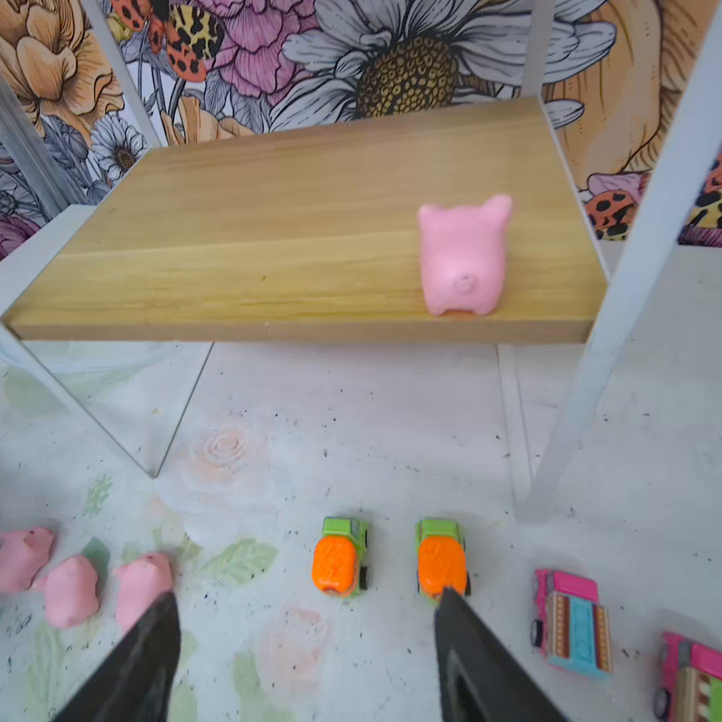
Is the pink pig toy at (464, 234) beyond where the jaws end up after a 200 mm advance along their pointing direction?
no
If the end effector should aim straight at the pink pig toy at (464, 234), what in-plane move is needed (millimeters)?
right by 58 mm and up by 66 mm
